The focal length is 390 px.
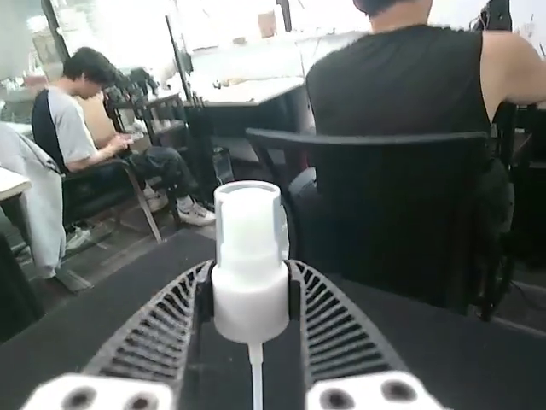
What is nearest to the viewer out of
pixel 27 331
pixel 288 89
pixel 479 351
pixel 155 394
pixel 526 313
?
pixel 155 394

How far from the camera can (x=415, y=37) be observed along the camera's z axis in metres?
0.682

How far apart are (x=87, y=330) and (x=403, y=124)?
61.7 cm

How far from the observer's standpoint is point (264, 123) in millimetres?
2376

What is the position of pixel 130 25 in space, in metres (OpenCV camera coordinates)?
(-0.992, -1.266, 2.801)

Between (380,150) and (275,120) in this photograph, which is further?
(275,120)

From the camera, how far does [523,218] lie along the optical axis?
4.481 feet

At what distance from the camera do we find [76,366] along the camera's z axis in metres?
0.519

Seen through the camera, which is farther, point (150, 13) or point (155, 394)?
point (150, 13)

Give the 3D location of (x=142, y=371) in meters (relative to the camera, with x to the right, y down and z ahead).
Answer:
(-0.027, 0.037, 0.084)

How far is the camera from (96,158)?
1.822m

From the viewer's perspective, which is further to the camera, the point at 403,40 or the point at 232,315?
the point at 403,40

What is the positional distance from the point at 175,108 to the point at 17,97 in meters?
1.102

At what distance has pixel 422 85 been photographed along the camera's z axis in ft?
2.188

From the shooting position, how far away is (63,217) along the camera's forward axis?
1837 mm

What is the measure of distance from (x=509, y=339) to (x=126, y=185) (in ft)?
6.151

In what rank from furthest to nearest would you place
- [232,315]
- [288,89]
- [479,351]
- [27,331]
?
[288,89] → [27,331] → [479,351] → [232,315]

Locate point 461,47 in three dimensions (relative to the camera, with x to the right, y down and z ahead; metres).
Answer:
(0.323, -0.255, 0.645)

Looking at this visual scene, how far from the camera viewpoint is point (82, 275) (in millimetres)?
2005

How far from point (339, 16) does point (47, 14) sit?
6.056 ft

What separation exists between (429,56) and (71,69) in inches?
66.37

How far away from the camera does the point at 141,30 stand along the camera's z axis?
2.859 m

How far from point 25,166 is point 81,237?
844 millimetres
